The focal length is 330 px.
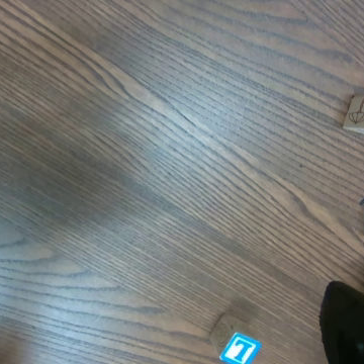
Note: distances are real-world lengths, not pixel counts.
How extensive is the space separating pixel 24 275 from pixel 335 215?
0.968 feet

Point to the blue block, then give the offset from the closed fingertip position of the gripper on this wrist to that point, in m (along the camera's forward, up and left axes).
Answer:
(240, 348), offset (0.208, -0.117, -0.063)

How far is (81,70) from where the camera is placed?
253mm

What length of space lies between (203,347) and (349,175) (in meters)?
0.219

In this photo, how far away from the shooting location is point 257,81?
289mm

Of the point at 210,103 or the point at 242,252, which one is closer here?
the point at 210,103

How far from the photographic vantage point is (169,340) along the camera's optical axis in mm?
320

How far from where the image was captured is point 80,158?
0.266 metres

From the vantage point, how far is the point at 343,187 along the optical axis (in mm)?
329

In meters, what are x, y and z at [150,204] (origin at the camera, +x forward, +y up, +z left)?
(0.288, -0.020, 0.029)

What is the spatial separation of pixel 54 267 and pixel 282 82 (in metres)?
0.257

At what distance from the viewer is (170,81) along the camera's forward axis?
0.271m

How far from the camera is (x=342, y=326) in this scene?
0.275 feet

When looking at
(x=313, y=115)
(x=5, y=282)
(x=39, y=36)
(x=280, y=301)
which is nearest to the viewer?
(x=39, y=36)

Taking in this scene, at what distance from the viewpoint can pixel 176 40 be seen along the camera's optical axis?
26.7 centimetres

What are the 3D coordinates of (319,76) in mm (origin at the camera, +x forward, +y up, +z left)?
(302, 93, -120)

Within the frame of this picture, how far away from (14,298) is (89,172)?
0.133 meters

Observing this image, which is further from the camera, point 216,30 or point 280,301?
point 280,301
